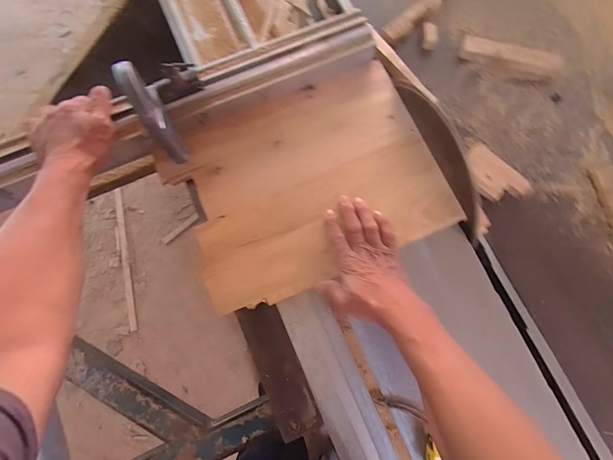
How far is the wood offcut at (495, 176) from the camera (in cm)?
46.8
